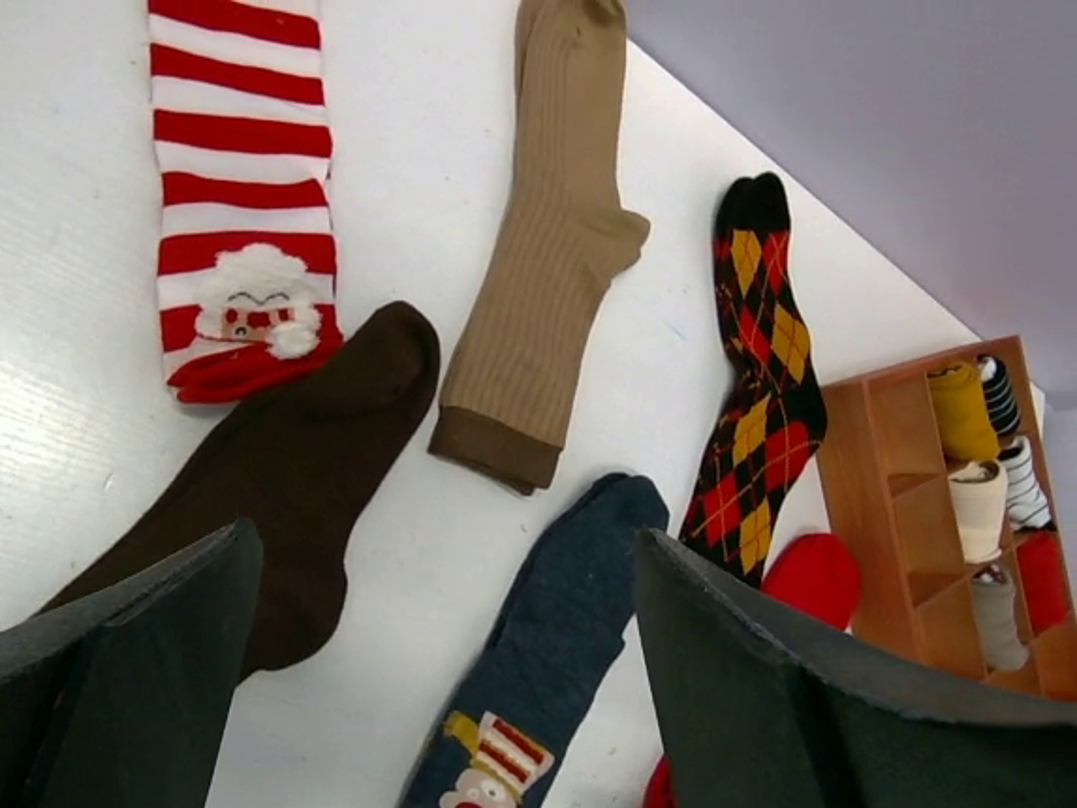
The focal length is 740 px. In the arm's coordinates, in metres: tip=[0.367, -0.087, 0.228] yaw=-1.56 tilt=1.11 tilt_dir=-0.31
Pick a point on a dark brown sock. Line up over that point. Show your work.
Dark brown sock: at (301, 451)
Where the gripper would land: (202, 547)
Offset right in the image ≈ 0.039 m
Offset up in the image ≈ 0.046 m
Image right, in the arm's axes = (cos(yaw), sin(yaw)) = (cos(-1.56), sin(-1.56)) = (0.011, -1.000)
Image up, in the arm's axes = (-sin(yaw), cos(yaw)) = (1.000, 0.011)
Move = offset right × image right + offset up × image up = 0.039 × (0.011, -1.000) + 0.046 × (1.000, 0.011) = (0.046, -0.038) m
Target = tip + move = (0.367, -0.087) + (0.046, -0.038) = (0.413, -0.125) m
Length of the move = √(0.046² + (-0.038)²) = 0.060 m
Lined up before moving (within 0.02 m)? 0.060 ≥ 0.02, so no
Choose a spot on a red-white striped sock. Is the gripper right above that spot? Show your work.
Red-white striped sock: at (247, 254)
Where the gripper would land: (202, 547)
Offset right in the image ≈ 0.005 m
Offset up in the image ≈ 0.130 m
Image right, in the arm's axes = (cos(yaw), sin(yaw)) = (cos(-1.56), sin(-1.56)) = (0.011, -1.000)
Image up, in the arm's axes = (-sin(yaw), cos(yaw)) = (1.000, 0.011)
Move = offset right × image right + offset up × image up = 0.005 × (0.011, -1.000) + 0.130 × (1.000, 0.011) = (0.130, -0.004) m
Target = tip + move = (0.367, -0.087) + (0.130, -0.004) = (0.497, -0.091) m
Length of the move = √(0.130² + (-0.004)²) = 0.130 m
Lined up (within 0.02 m)? 0.130 ≥ 0.02, so no
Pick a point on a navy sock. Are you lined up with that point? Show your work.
Navy sock: at (489, 761)
Where the gripper would land: (202, 547)
Offset right in the image ≈ 0.150 m
Offset up in the image ≈ -0.110 m
Image right, in the arm's axes = (cos(yaw), sin(yaw)) = (cos(-1.56), sin(-1.56)) = (0.011, -1.000)
Image up, in the arm's axes = (-sin(yaw), cos(yaw)) = (1.000, 0.011)
Move = offset right × image right + offset up × image up = 0.150 × (0.011, -1.000) + (-0.110) × (1.000, 0.011) = (-0.108, -0.151) m
Target = tip + move = (0.367, -0.087) + (-0.108, -0.151) = (0.259, -0.238) m
Length of the move = √((-0.108)² + (-0.151)²) = 0.186 m
Lined up (within 0.02 m)? 0.186 ≥ 0.02, so no
